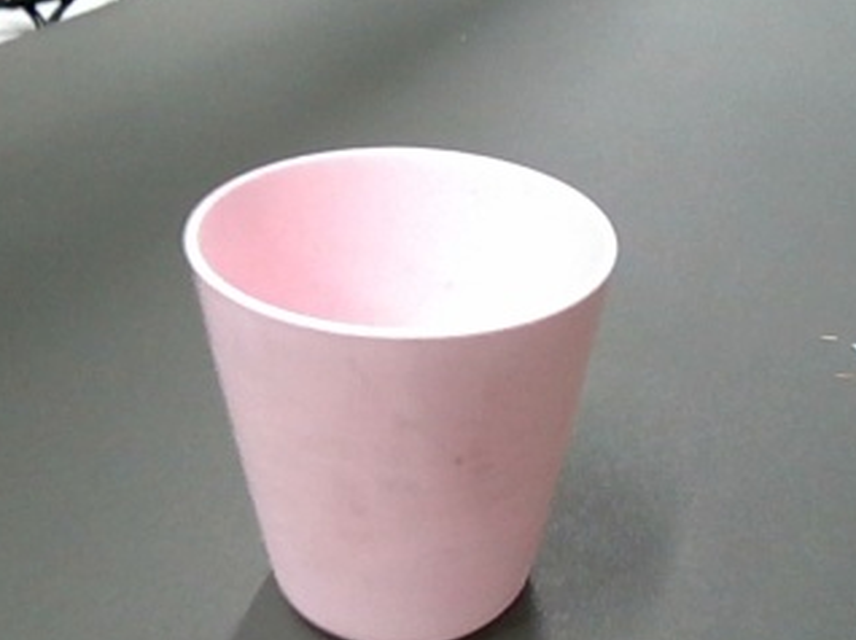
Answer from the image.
How wide is the pink cup, so I know how far to open the claw? about 6.6 cm
What's the overall length of the pink cup? about 9.9 cm
